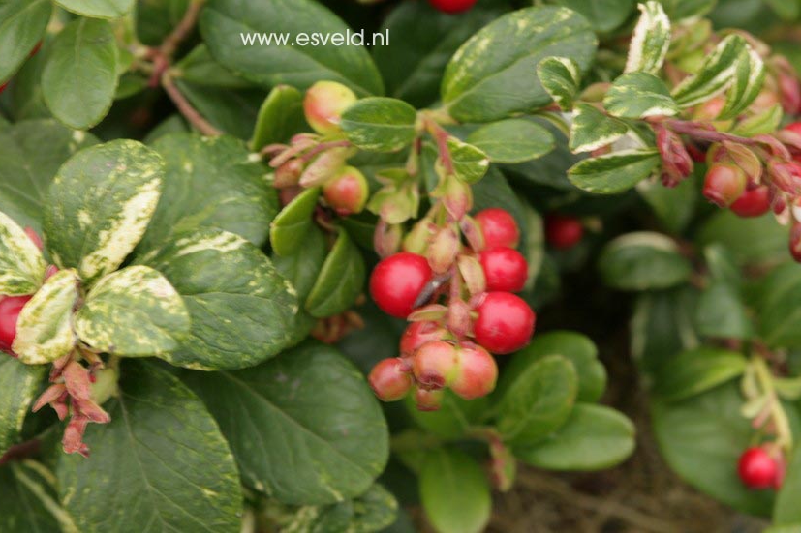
depth reading for the green leaf at (300,425) (millimetres)	199
depth reading for the cluster of red berries at (448,333) (millimetres)	173
depth reading for the red unripe fruit at (399,281) (millimetres)	181
depth reading for the point at (8,6) (millimetres)	193
